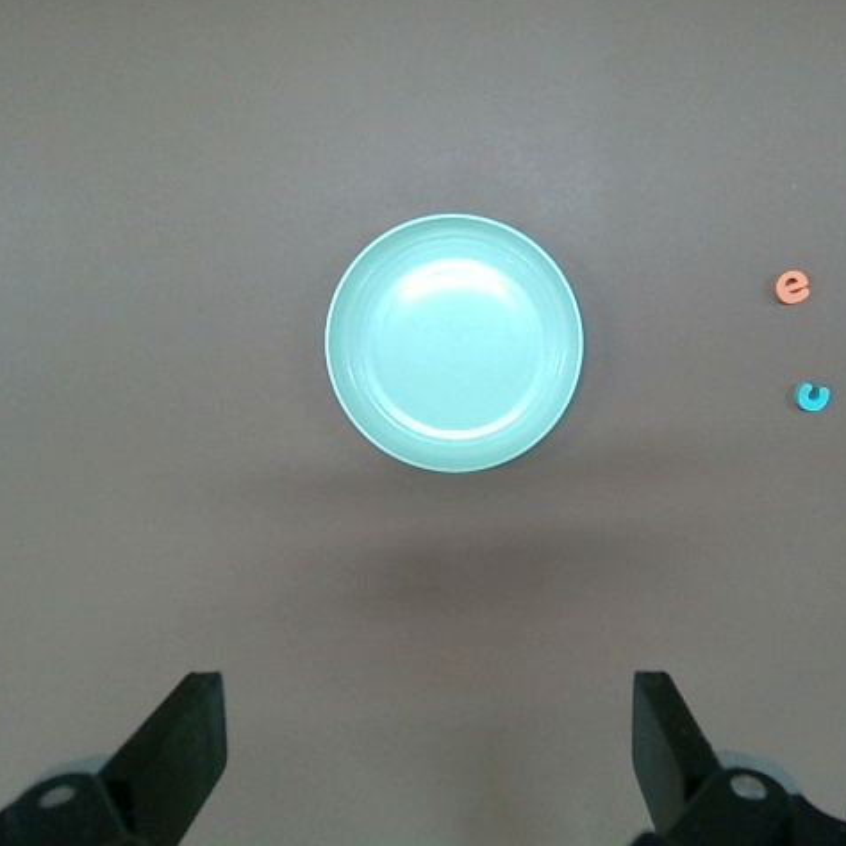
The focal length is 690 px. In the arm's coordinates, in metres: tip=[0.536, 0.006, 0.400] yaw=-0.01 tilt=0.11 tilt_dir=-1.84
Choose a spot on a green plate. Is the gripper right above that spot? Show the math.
Green plate: at (452, 343)
Where the gripper would land: (475, 407)
Offset right in the picture ~ -0.018 m
Offset up in the picture ~ 0.051 m
Picture right, in the arm's axes = (cos(yaw), sin(yaw)) = (cos(-0.01), sin(-0.01)) = (1.000, -0.010)
Picture up, in the arm's axes = (-sin(yaw), cos(yaw)) = (0.010, 1.000)
Move = offset right * picture right + offset up * picture up = -0.018 * (1.000, -0.010) + 0.051 * (0.010, 1.000) = (-0.017, 0.051) m
Goal = tip + move = (0.536, 0.006) + (-0.017, 0.051) = (0.519, 0.057) m
Length of the move = sqrt((-0.017)**2 + 0.051**2) = 0.054 m
Lined up (within 0.02 m)? 0.054 >= 0.02, so no
